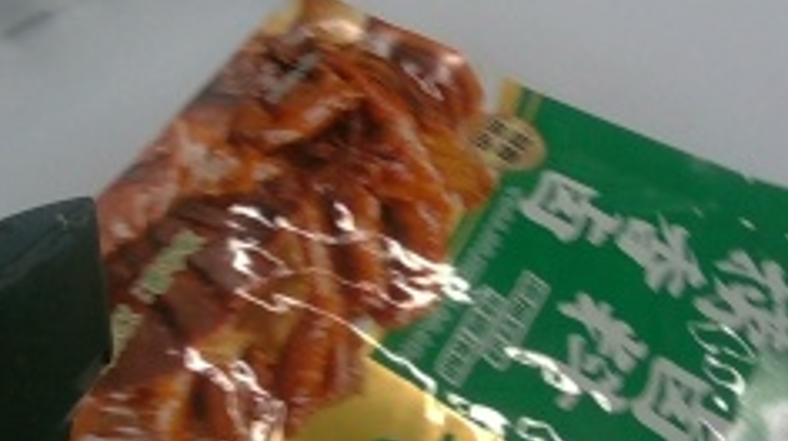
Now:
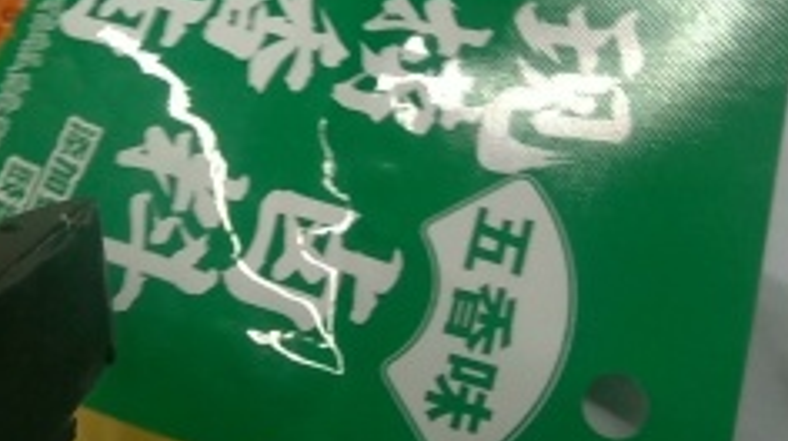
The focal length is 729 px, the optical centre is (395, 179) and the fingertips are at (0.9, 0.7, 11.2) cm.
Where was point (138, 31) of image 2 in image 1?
[573, 228]
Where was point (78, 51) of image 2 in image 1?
[532, 229]
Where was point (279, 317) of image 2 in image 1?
out of view
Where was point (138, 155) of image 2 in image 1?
[573, 309]
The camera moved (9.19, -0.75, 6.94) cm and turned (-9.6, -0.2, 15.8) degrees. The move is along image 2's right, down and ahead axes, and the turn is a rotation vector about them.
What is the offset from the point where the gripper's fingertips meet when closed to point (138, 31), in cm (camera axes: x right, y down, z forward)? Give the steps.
Match in image 1: (573, 228)
Lens distortion: small
Corrected for the turn = (573, 228) rotated by (9.6, 0.2, -15.8) degrees = (567, 56)
Shift in x = 567 − 138 = 429 px
Pixels from centre = 567 − 395 = 172 px
Depth = (focal length × move right − pixels from centre × move ahead) / shift = (729 × 9.19 − 172 × 6.94) / 429 = (6699.51 − 1193.68) / 429 = 5505.83 / 429 = 12.8 cm
Right of the camera = (x − centre x) × depth / focal length = (138 − 395) × 12.8 / 729 = -4.5 cm
Down from the camera = (y − centre y) × depth / focal length = (31 − 179) × 12.8 / 729 = -2.6 cm
From the fingertips = (right, down, depth) − fingertips = (-4.5, -2.6, 12.8) − (0.9, 0.7, 11.2) = (-5.4, -3.3, 1.6) cm
Would the fingertips close on that exact spot? no
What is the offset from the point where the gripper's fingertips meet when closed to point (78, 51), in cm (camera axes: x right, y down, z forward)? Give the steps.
Match in image 1: (532, 229)
Lens distortion: small
Corrected for the turn = (532, 229) rotated by (9.6, 0.2, -15.8) degrees = (527, 68)
Shift in x = 527 − 78 = 449 px
Pixels from centre = 527 − 395 = 132 px
Depth = (focal length × move right − pixels from centre × move ahead) / shift = (729 × 9.19 − 132 × 6.94) / 449 = (6699.51 − 916.08) / 449 = 5783.43 / 449 = 12.9 cm
Right of the camera = (x − centre x) × depth / focal length = (78 − 395) × 12.9 / 729 = -5.6 cm
Down from the camera = (y − centre y) × depth / focal length = (51 − 179) × 12.9 / 729 = -2.3 cm
From the fingertips = (right, down, depth) − fingertips = (-5.6, -2.3, 12.9) − (0.9, 0.7, 11.2) = (-6.5, -3.0, 1.7) cm
Would the fingertips close on that exact spot? no
